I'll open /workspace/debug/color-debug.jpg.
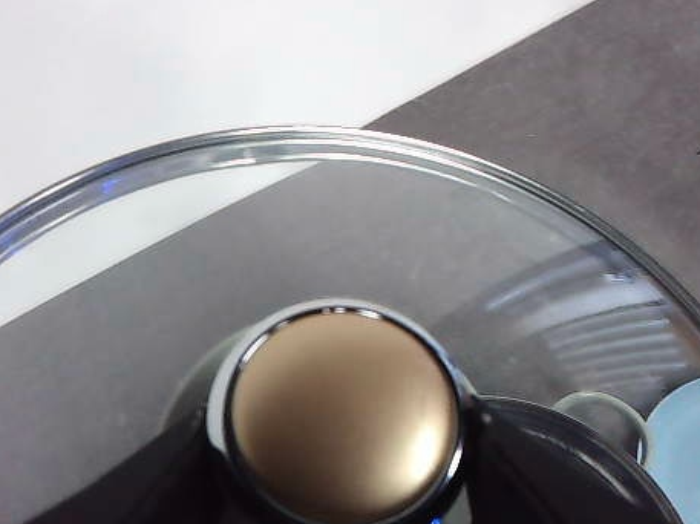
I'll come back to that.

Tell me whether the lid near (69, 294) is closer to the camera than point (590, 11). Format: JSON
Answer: {"result": true}
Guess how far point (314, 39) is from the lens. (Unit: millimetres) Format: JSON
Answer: {"result_mm": 759}
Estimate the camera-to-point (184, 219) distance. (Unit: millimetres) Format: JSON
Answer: {"result_mm": 780}
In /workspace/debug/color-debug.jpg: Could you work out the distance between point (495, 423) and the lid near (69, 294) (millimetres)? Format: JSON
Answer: {"result_mm": 732}
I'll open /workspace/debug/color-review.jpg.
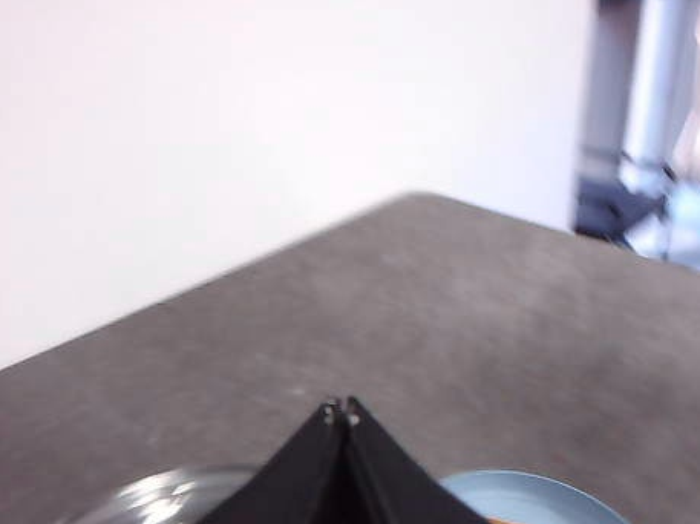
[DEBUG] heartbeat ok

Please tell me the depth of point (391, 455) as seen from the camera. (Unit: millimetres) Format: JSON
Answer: {"result_mm": 104}
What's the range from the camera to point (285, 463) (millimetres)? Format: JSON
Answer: {"result_mm": 100}
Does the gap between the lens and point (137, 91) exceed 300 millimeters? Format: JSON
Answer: {"result": true}
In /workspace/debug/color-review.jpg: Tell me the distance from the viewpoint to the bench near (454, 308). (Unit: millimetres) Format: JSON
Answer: {"result_mm": 876}
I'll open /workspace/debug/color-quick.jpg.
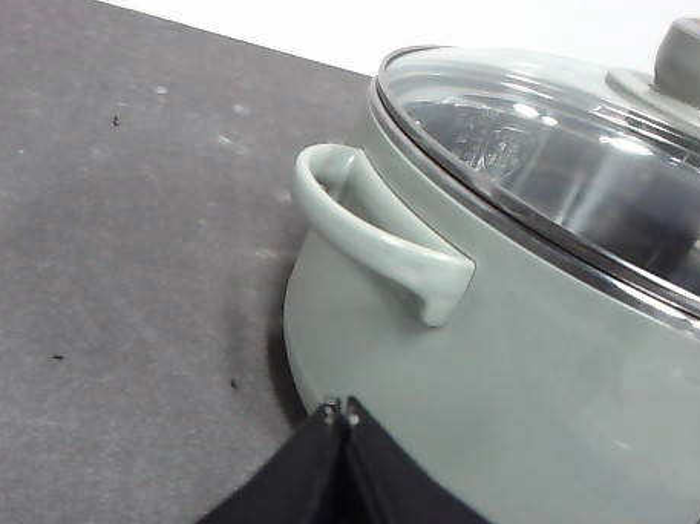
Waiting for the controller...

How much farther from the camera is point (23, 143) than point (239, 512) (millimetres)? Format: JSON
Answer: {"result_mm": 336}
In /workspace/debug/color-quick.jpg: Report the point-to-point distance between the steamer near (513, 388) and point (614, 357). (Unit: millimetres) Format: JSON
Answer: {"result_mm": 32}
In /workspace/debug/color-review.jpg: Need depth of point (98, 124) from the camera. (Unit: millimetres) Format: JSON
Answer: {"result_mm": 780}
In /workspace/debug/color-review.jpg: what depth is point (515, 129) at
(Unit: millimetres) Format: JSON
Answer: {"result_mm": 1387}
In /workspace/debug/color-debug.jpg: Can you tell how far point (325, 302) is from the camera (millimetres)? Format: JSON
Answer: {"result_mm": 115}
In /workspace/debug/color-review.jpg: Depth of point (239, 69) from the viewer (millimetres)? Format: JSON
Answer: {"result_mm": 889}
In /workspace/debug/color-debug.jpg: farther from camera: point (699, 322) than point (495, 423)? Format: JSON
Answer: {"result": true}
